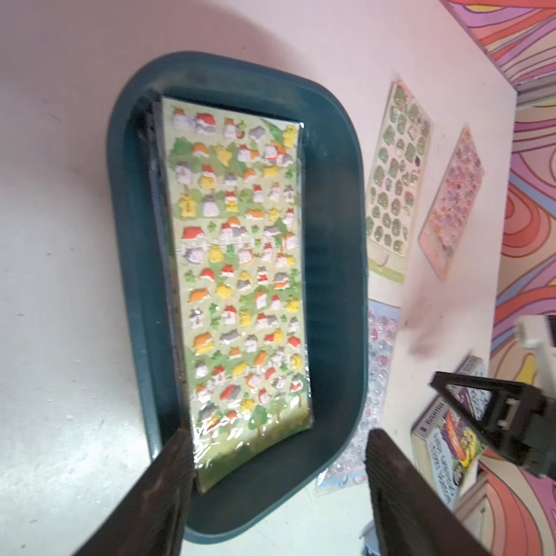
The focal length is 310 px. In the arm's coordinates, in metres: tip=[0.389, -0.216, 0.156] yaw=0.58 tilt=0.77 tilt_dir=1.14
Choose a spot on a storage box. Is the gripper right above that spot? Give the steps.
Storage box: pixel (342, 216)
Going straight down, the gripper lands at: (158, 352)
Gap right in the picture ≈ 0.131 m
Gap up in the picture ≈ 0.076 m
Picture right, in the arm's axes = (cos(yaw), sin(yaw)) = (cos(0.58), sin(0.58)) = (0.836, 0.548)
Picture up, in the arm's axes = (-sin(yaw), cos(yaw)) = (-0.548, 0.836)
Move = gap right × picture right + gap up × picture up = 0.131 × (0.836, 0.548) + 0.076 × (-0.548, 0.836) = (0.068, 0.135) m
New position = tip + move = (0.389, -0.216) + (0.068, 0.135) = (0.457, -0.081) m
Distance to move = √(0.068² + 0.135²) = 0.151 m
Lined up (within 0.02 m)? 0.151 ≥ 0.02, so no
